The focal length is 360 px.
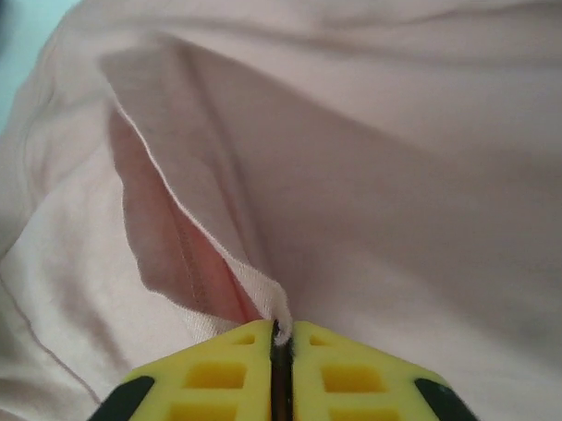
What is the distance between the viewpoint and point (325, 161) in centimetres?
14.0

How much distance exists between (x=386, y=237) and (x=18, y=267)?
199mm

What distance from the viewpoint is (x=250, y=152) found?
15.4 cm

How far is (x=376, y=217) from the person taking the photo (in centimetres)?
13.2

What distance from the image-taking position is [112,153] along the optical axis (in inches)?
6.82

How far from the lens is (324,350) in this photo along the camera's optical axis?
0.074 metres

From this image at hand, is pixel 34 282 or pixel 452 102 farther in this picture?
pixel 34 282

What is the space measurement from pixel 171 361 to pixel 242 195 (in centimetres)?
9.2

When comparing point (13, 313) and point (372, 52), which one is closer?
point (372, 52)

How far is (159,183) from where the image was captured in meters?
0.165

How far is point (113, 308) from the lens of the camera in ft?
0.576

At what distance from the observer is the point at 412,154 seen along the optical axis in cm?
12.8

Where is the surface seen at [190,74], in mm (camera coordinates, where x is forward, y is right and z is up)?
(167, -42, 63)

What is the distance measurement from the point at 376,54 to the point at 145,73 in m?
0.107

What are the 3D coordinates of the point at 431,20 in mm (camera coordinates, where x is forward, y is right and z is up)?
(127, 53, 67)

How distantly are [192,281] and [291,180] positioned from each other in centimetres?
5.8

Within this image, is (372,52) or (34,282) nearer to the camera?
(372,52)

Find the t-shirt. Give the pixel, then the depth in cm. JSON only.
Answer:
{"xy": [400, 172], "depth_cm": 12.9}
